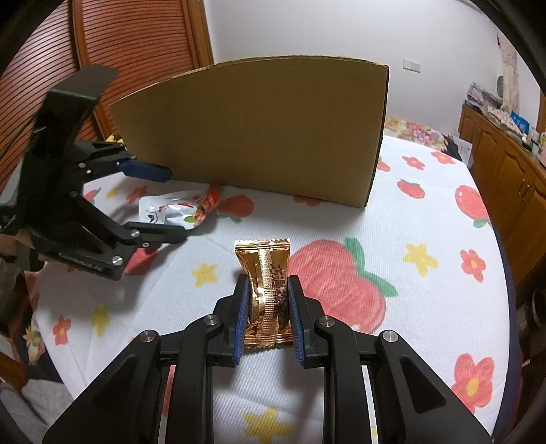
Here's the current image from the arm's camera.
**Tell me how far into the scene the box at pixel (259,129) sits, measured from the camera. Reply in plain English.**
That's 15.4 cm.

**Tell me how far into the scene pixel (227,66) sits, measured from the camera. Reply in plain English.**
That's 11.8 cm.

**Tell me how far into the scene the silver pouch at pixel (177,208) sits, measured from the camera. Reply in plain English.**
That's 17.6 cm.

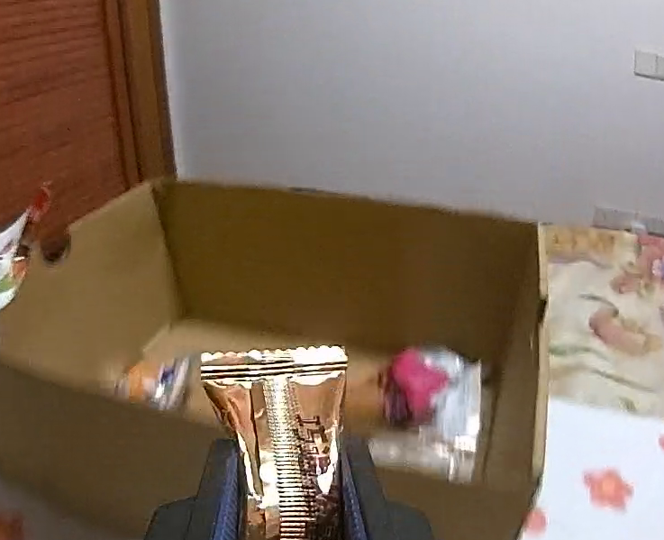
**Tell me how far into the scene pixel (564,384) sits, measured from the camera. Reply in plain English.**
That's 81.5 cm.

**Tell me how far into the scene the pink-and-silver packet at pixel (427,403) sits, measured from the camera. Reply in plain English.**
That's 32.3 cm.

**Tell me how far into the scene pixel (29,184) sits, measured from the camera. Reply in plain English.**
That's 100.5 cm.

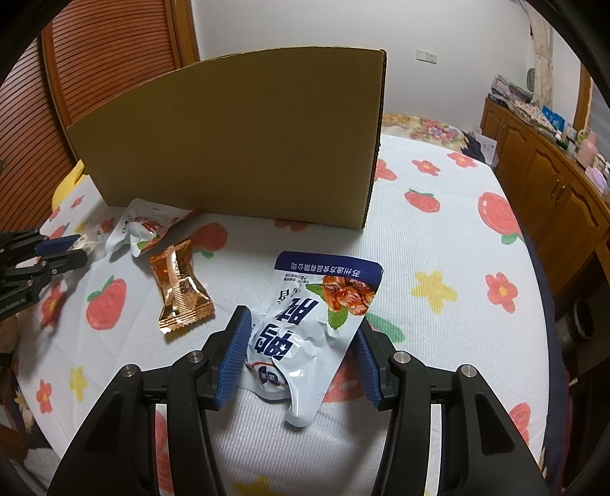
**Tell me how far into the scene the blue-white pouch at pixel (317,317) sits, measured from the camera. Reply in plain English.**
That's 10.5 cm.

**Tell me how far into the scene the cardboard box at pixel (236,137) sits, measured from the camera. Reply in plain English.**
That's 12.8 cm.

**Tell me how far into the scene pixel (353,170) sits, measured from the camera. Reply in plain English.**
That's 13.0 cm.

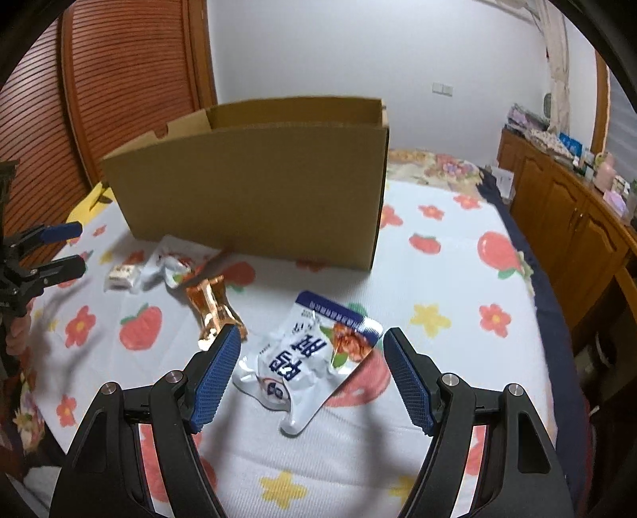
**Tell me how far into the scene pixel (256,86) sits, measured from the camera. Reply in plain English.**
That's 168.7 cm.

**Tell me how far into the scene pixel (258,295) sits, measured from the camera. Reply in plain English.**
That's 19.8 cm.

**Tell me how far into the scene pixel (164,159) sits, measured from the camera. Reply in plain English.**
That's 17.0 cm.

